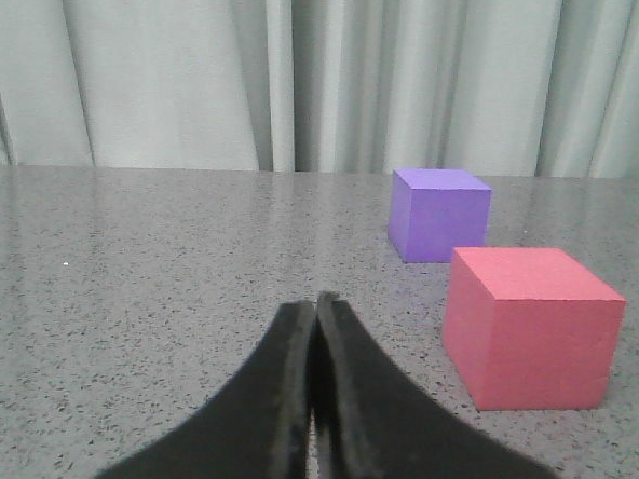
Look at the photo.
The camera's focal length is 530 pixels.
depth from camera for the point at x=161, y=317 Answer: approximately 0.320 m
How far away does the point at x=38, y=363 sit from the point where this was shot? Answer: approximately 0.274 m
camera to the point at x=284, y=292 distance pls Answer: approximately 0.356 m
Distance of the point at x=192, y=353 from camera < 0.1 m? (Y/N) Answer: N
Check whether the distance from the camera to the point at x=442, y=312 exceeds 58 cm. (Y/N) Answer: N
